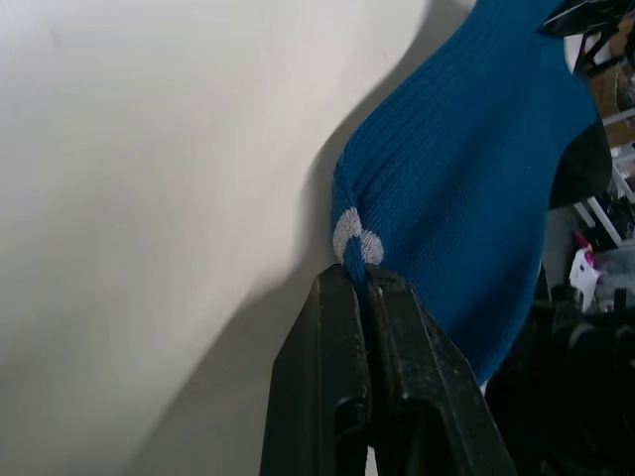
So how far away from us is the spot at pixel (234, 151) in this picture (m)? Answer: about 0.099 m
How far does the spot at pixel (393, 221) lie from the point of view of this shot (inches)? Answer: about 4.2 in
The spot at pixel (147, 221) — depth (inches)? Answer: about 3.3 in
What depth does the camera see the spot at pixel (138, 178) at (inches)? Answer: about 3.3 in
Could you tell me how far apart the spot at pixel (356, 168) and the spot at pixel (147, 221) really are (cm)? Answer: about 5.5 cm
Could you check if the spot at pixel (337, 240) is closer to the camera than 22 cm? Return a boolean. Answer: true
